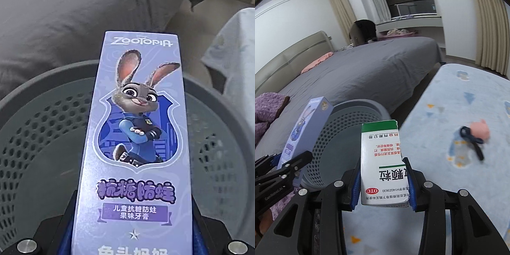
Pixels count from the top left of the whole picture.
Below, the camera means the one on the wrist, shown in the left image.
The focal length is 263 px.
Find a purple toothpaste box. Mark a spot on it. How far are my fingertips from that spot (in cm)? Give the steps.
Where the fingertips would meet: at (132, 199), depth ~ 13.1 cm
Purple toothpaste box: at (136, 170), depth ~ 10.1 cm
Ahead = object depth - fingertip depth = 10.1 - 13.1 = -3.0 cm
Right of the fingertips ~ 0.2 cm
Down from the fingertips ~ -2.0 cm
Distance = sqrt(ahead**2 + right**2 + down**2) = sqrt((-3.0)**2 + 0.2**2 + (-2.0)**2) = 3.6 cm
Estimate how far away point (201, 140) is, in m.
0.289
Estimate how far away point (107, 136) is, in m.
0.109
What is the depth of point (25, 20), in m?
0.359
